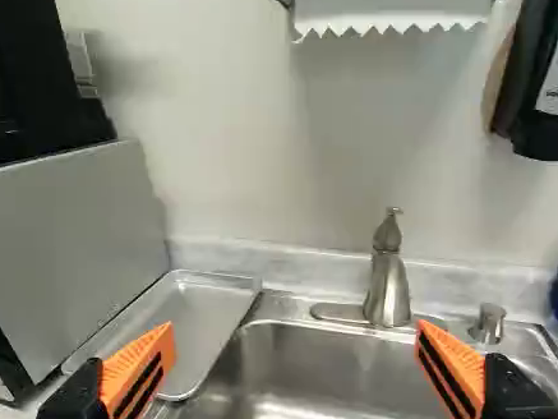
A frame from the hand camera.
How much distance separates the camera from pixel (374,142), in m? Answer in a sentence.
Relative to the camera, pixel (374,142) sits at a depth of 0.581 meters.
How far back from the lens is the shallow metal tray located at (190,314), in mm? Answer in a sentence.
The distance from the camera to the shallow metal tray located at (190,314) is 606 millimeters.
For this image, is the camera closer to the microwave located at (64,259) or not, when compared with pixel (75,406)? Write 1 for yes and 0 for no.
0
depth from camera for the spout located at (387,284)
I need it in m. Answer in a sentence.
From the viewpoint of this photo, the spout located at (387,284) is 0.509 meters away.
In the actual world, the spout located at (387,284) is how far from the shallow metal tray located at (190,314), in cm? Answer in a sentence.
Going straight from the spout located at (387,284) to the shallow metal tray located at (190,314) covers 39.1 centimeters.
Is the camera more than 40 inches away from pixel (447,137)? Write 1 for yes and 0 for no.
0
